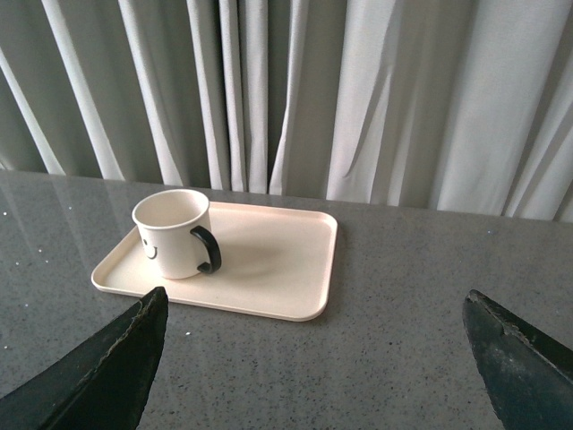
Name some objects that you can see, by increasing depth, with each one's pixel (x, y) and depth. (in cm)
1. white mug: [174, 226]; 41.4 cm
2. beige tray: [277, 262]; 49.0 cm
3. gray curtain: [465, 106]; 49.6 cm

